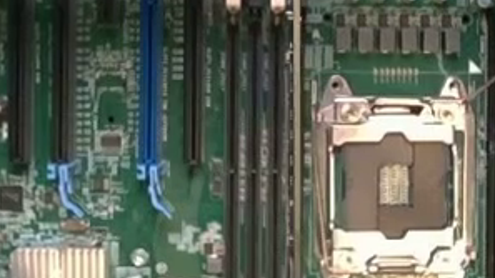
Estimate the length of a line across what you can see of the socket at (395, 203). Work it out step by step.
True span: about 8.3 cm
Opposite edges: (395, 97), (395, 272)
Span in the image = 272 - 97 = 175 px
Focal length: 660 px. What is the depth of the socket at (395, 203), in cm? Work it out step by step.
Distance from the camera = focal length * true span / span in the image = 660 * 8.3 / 175 = 31.3 cm
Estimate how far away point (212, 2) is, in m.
0.314
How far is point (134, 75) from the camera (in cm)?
31.3
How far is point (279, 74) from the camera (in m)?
0.313
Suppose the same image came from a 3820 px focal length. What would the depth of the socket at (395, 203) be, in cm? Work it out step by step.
Distance from the camera = focal length * true span / span in the image = 3820 * 8.3 / 175 = 181.2 cm
